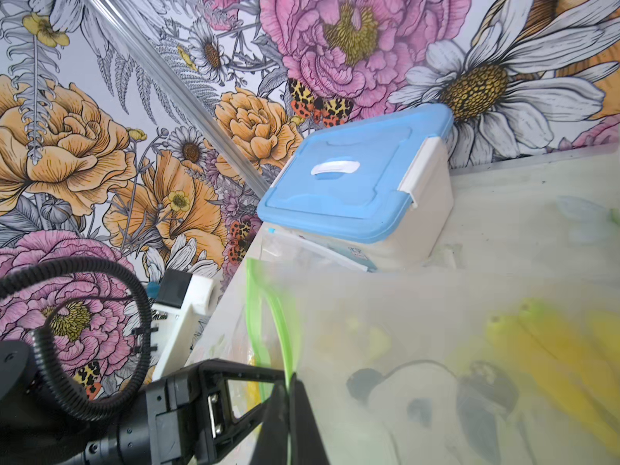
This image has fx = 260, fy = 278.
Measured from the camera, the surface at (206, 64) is 62.4 cm away.
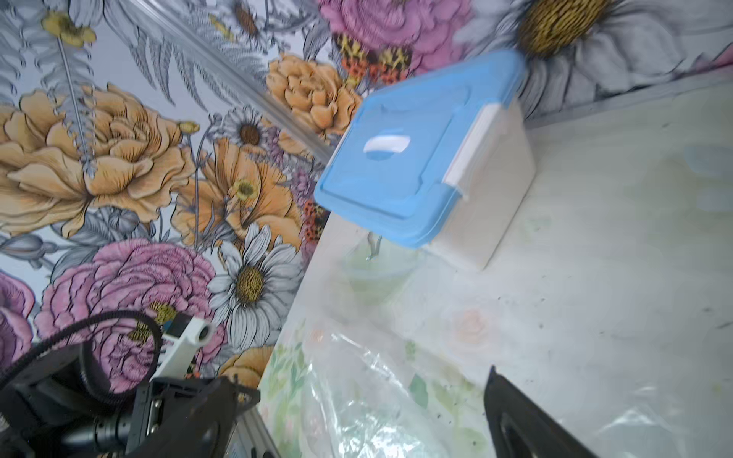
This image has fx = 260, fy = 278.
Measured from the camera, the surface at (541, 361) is 30.3 cm away.
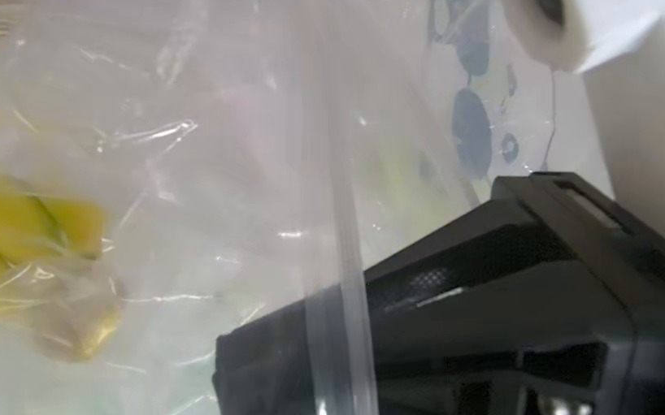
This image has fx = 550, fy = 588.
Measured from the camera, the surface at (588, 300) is 10.7 cm away.
